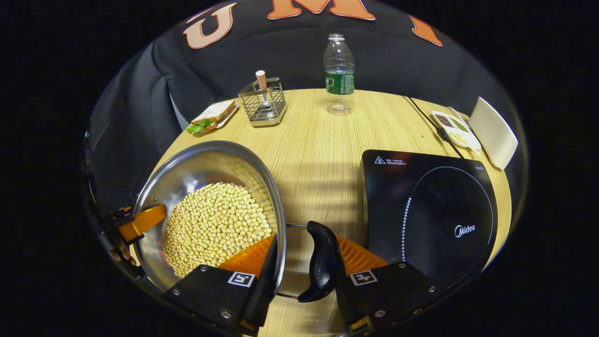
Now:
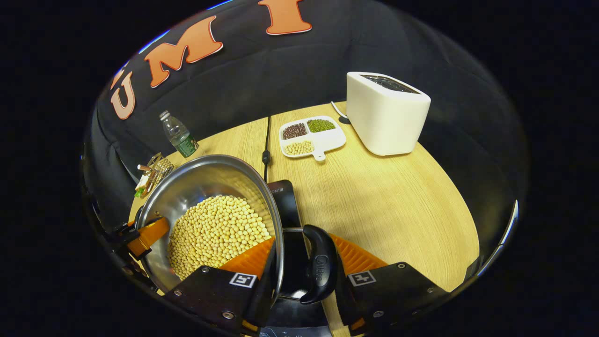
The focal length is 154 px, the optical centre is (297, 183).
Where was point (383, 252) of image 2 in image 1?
hidden
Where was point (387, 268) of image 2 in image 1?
on the gripper
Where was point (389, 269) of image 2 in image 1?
on the gripper
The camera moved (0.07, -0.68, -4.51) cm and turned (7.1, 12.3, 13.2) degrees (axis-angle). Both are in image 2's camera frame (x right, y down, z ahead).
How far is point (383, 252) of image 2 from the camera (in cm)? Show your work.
Same point in image 1: hidden, so can't triangulate
Estimated depth ≈ 16.7 cm
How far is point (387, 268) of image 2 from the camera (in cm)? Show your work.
Same point in image 1: it moves with the camera, so can't triangulate
Estimated depth ≈ 6.1 cm
